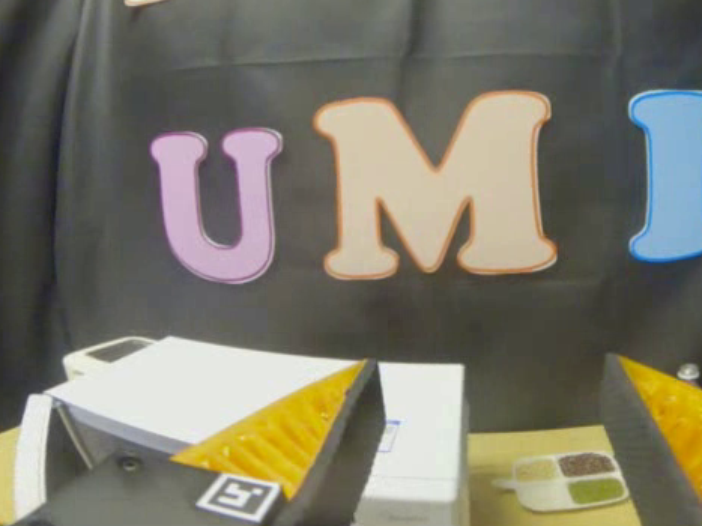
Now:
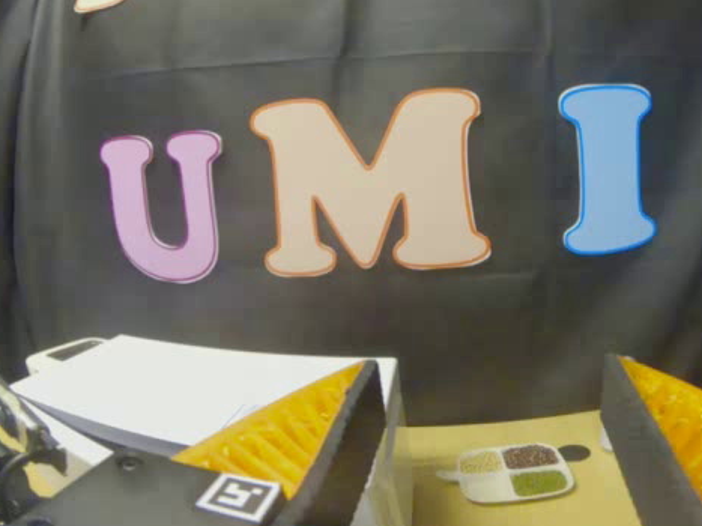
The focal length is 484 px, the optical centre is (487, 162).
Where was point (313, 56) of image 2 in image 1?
[378, 55]
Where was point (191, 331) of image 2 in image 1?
[244, 334]
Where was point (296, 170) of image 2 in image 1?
[360, 171]
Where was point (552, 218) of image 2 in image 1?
[619, 224]
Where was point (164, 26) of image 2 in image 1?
[221, 21]
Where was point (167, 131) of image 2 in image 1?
[223, 128]
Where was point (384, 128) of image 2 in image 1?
[452, 130]
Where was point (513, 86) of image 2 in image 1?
[582, 90]
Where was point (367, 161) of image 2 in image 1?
[434, 163]
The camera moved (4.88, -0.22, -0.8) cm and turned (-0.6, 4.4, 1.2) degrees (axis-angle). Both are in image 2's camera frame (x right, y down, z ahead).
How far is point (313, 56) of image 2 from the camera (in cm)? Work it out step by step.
Same point in image 1: (378, 55)
Lens distortion: too large to triangulate
Depth ~ 73.2 cm
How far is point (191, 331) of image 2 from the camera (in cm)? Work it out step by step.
Same point in image 1: (244, 334)
Lens distortion: too large to triangulate
Depth ~ 68.8 cm
